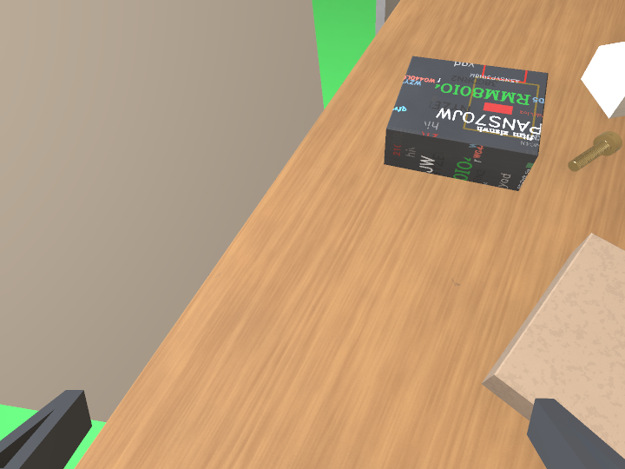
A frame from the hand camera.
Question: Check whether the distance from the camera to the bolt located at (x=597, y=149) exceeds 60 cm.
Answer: nope

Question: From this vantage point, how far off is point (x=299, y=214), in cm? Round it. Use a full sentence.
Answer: The distance from the camera to point (x=299, y=214) is 28 cm.

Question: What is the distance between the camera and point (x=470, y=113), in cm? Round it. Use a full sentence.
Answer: The distance from the camera to point (x=470, y=113) is 26 cm.

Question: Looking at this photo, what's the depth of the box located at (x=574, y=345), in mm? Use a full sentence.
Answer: From where the picture was taken, the box located at (x=574, y=345) is about 191 mm away.

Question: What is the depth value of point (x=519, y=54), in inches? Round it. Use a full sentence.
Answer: Point (x=519, y=54) sits 13 in from the camera.

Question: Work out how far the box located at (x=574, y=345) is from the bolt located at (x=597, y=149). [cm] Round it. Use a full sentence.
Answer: A string stretched from the box located at (x=574, y=345) to the bolt located at (x=597, y=149) would measure 14 cm.

